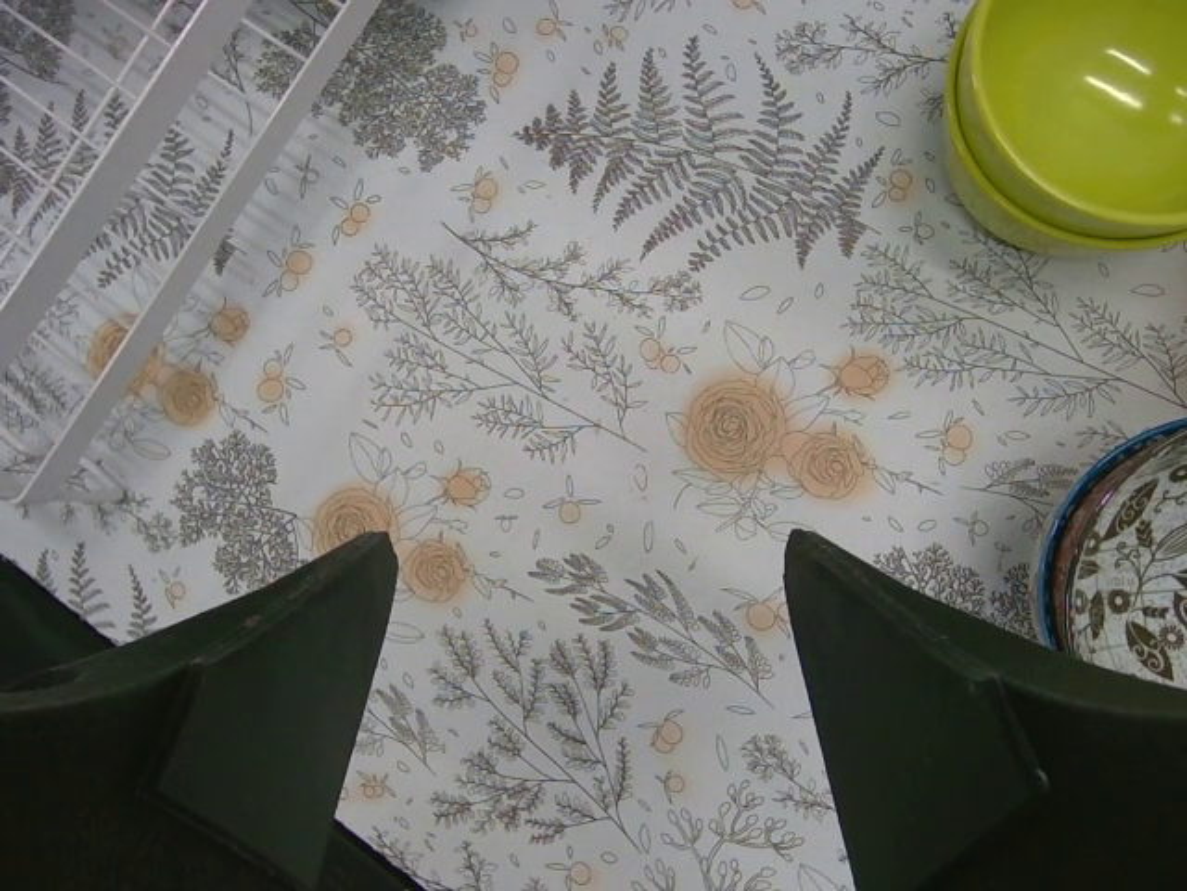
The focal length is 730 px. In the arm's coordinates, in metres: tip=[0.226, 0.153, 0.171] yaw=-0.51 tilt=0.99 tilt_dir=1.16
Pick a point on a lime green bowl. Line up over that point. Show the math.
Lime green bowl: at (1072, 88)
Going straight down, the gripper lands at: (649, 542)
Gap right in the image: about 0.157 m
Gap up in the image: about 0.164 m
Image right, in the arm's axes = (cos(yaw), sin(yaw)) = (cos(-0.51), sin(-0.51)) = (0.873, -0.488)
Image up, in the arm's axes = (-sin(yaw), cos(yaw)) = (0.488, 0.873)
Move = gap right * image right + gap up * image up = 0.157 * (0.873, -0.488) + 0.164 * (0.488, 0.873) = (0.217, 0.067) m
Target = tip + move = (0.226, 0.153) + (0.217, 0.067) = (0.443, 0.220) m
Length of the move = sqrt(0.217^2 + 0.067^2) = 0.227 m
Lined up before moving (within 0.02 m)? 0.227 >= 0.02, so no
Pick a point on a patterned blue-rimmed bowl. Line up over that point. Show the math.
Patterned blue-rimmed bowl: at (1045, 598)
Going straight down, the gripper lands at: (649, 542)
Gap right in the image: about 0.129 m
Gap up in the image: about -0.017 m
Image right, in the arm's axes = (cos(yaw), sin(yaw)) = (cos(-0.51), sin(-0.51)) = (0.873, -0.488)
Image up, in the arm's axes = (-sin(yaw), cos(yaw)) = (0.488, 0.873)
Move = gap right * image right + gap up * image up = 0.129 * (0.873, -0.488) + (-0.017) * (0.488, 0.873) = (0.104, -0.078) m
Target = tip + move = (0.226, 0.153) + (0.104, -0.078) = (0.330, 0.075) m
Length of the move = sqrt(0.104^2 + (-0.078)^2) = 0.130 m
Lined up before moving (within 0.02 m)? 0.130 >= 0.02, so no
